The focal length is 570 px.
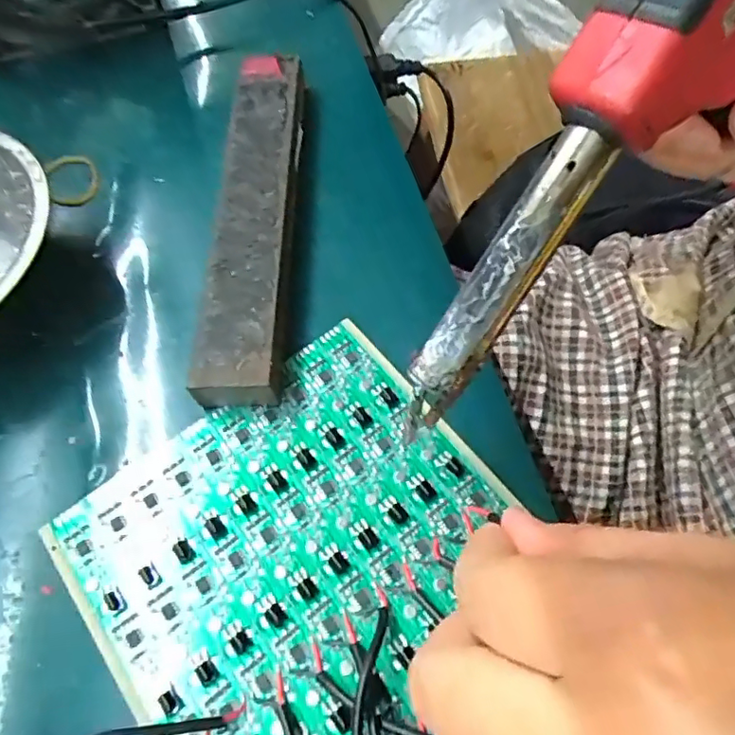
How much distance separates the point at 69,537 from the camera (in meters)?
0.206

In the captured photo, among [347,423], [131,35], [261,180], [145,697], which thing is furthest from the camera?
[131,35]

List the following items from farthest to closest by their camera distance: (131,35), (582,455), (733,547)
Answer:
(131,35)
(582,455)
(733,547)

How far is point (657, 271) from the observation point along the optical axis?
1.072ft

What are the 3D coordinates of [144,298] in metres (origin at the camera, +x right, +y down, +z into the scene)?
(-0.099, -0.031, 0.254)

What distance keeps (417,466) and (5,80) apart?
0.318m

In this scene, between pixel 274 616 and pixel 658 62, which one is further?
pixel 274 616

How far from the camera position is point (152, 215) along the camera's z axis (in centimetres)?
27.5

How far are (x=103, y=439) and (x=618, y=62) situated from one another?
21.2 cm

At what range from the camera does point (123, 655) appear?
0.189 m

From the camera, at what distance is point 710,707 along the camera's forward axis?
0.302 ft

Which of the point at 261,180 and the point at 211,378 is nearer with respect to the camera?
the point at 211,378

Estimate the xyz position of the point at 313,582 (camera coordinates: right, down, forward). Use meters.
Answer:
(-0.019, 0.074, 0.198)

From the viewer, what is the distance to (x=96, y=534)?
20.7cm

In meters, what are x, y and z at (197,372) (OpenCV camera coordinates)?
(-0.064, 0.002, 0.216)

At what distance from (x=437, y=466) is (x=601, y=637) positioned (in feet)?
0.380

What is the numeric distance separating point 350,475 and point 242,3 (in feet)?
0.953

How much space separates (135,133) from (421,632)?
11.23 inches

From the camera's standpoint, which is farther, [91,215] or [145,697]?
[91,215]

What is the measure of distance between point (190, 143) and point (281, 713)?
273 mm

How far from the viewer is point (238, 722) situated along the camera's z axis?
0.180m

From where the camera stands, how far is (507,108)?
2.004 feet

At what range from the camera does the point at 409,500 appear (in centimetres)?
21.0
